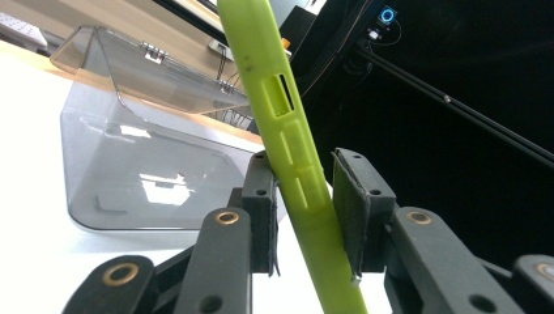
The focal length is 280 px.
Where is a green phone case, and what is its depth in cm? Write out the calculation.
Pixel: (248, 22)
Opposite edges: (271, 163), (316, 148)
Span in the image = √((316 - 271)² + (163 - 148)²) = 47 px
Real span ≈ 1.5 cm
Distance = focal length · real span / span in the image = 280 · 1.5 / 47 = 8.9 cm
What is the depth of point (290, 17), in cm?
215.0
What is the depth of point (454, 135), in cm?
112.9
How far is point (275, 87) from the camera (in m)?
0.09
